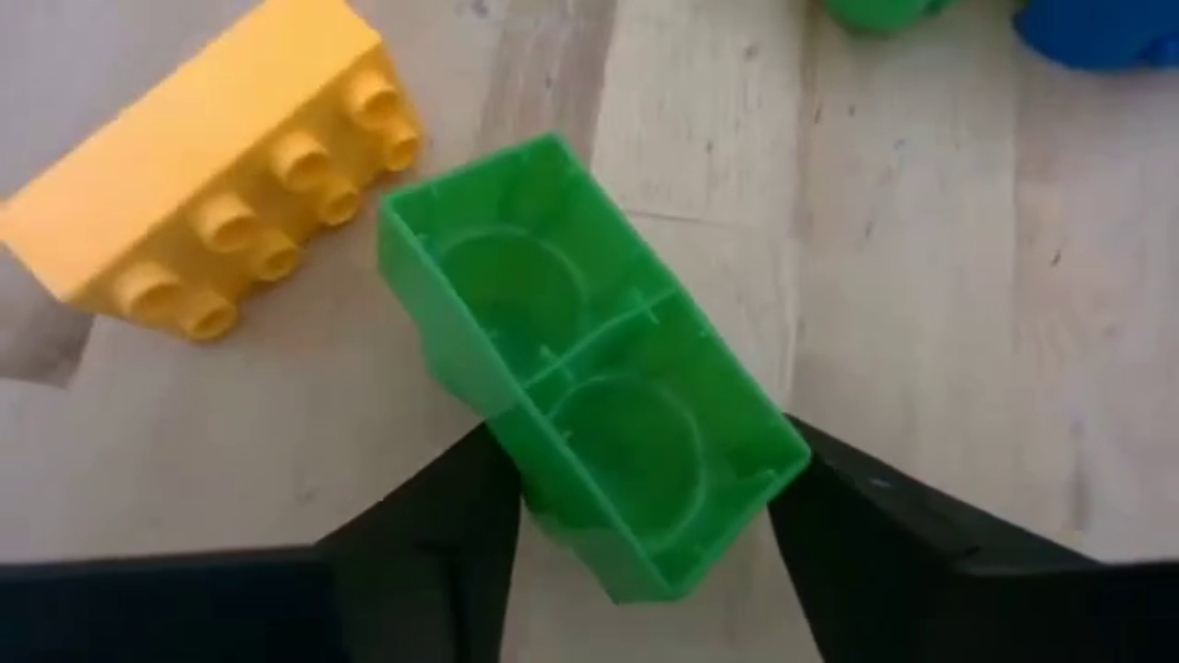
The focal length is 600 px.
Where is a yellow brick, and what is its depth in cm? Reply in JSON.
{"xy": [212, 185], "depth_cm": 9.4}
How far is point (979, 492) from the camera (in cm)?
11.9
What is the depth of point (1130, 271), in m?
0.13
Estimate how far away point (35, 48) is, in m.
0.13
